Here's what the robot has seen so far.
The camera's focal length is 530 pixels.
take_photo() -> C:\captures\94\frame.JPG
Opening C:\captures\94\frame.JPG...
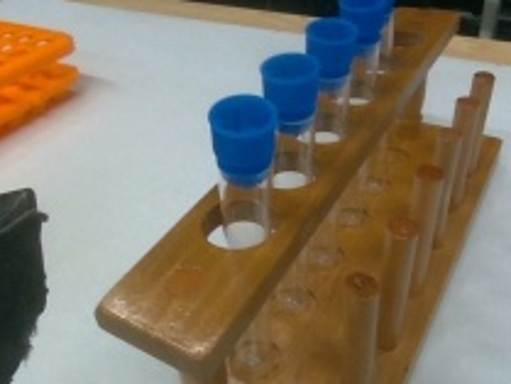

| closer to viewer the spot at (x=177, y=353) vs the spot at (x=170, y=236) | spot at (x=177, y=353) |
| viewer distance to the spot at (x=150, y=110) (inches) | 15.7 |
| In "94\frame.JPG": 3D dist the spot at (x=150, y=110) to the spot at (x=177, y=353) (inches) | 11.7 |
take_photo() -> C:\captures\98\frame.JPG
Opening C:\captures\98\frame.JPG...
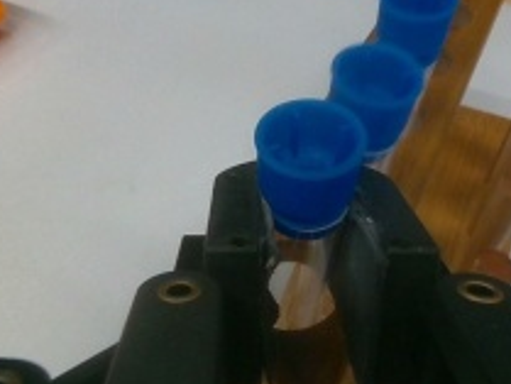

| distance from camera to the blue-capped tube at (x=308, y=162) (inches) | 2.7 |
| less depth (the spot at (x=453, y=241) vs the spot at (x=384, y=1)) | spot at (x=384, y=1) |
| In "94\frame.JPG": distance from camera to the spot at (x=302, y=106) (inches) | 5.8 |
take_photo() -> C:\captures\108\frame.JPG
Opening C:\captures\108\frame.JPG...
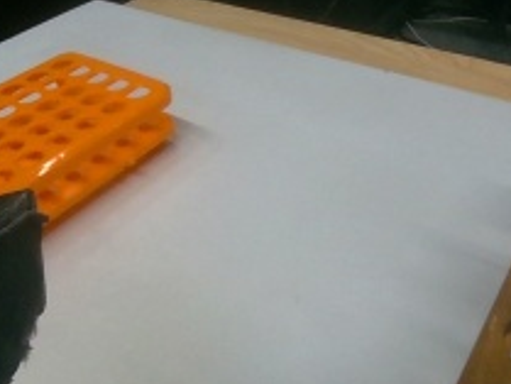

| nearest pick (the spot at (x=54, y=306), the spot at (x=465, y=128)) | spot at (x=54, y=306) |
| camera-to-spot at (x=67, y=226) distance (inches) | 13.5 |
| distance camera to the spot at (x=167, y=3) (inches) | 26.7 |
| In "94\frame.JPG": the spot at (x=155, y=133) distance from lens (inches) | 14.7 |
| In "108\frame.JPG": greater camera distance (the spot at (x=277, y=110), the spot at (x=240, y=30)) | spot at (x=240, y=30) |
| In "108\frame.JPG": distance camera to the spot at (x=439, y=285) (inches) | 11.1 |
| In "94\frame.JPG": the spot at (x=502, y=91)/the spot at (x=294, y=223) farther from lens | spot at (x=502, y=91) |
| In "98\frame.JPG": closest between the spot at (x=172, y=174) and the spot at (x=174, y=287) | spot at (x=174, y=287) |
